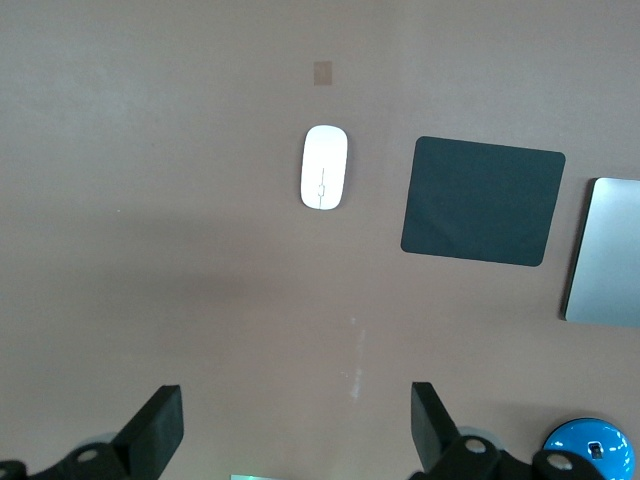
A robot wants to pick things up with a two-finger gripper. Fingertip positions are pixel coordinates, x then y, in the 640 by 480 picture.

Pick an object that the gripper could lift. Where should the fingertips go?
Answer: [[295, 163], [351, 171]]

